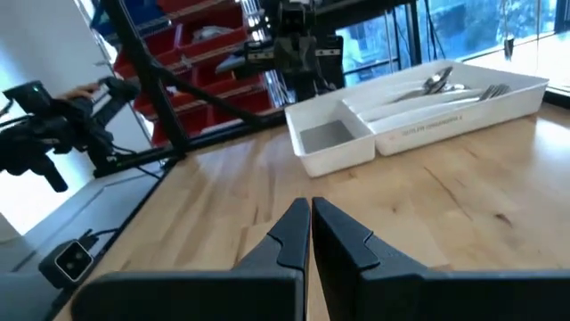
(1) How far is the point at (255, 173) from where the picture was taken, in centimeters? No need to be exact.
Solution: Close to 54 cm.
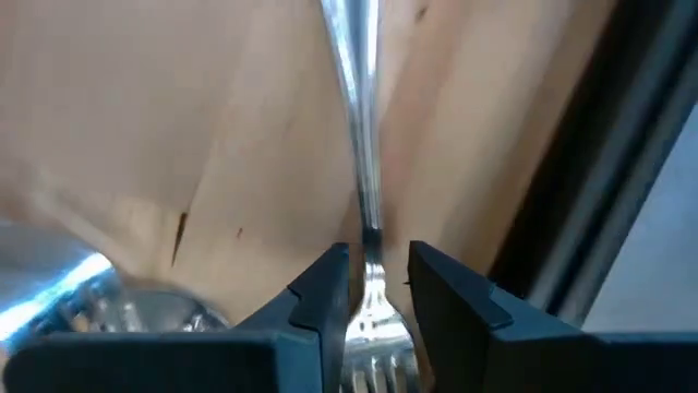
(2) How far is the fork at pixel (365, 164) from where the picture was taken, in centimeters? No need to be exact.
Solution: Close to 10 cm.
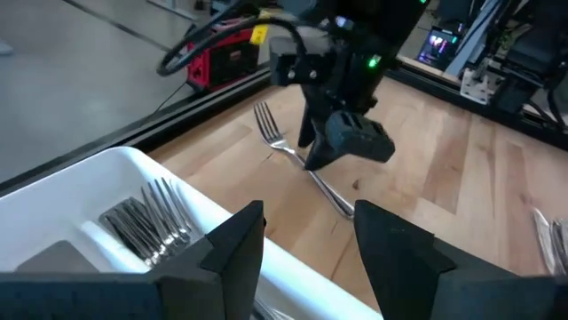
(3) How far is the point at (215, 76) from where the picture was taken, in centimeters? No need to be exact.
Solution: Close to 185 cm.
